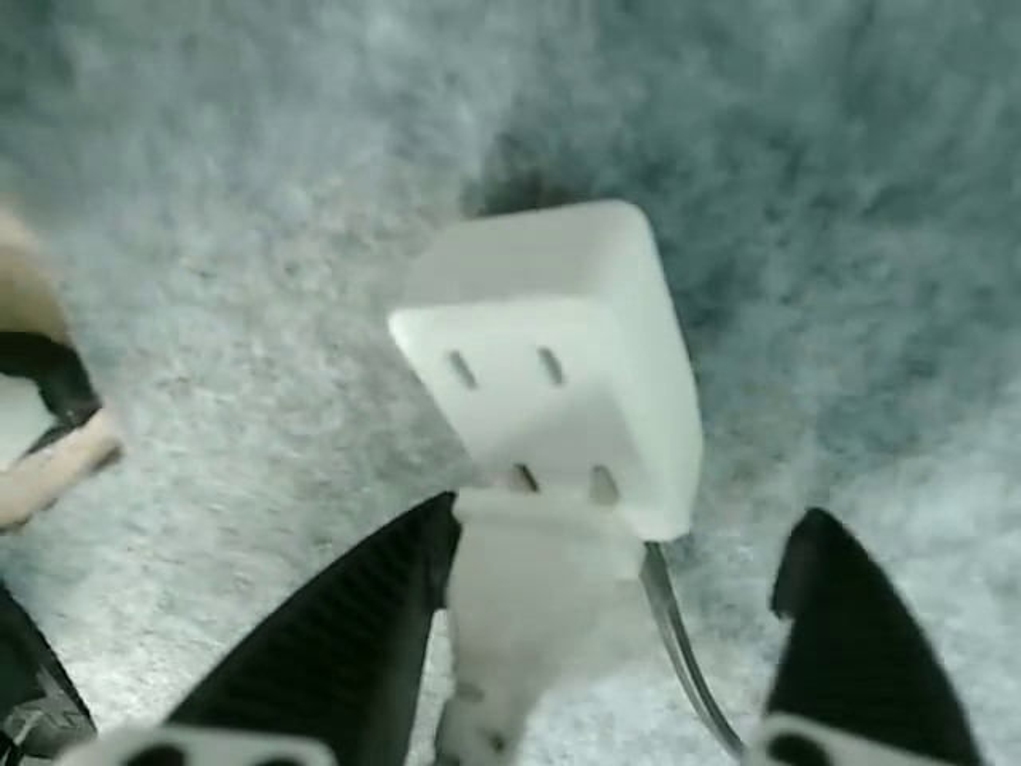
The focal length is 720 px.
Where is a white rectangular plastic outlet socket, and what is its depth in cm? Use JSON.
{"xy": [533, 323], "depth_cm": 8.0}
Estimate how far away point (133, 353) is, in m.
0.122
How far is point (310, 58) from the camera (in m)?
0.088
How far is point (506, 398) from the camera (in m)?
0.092
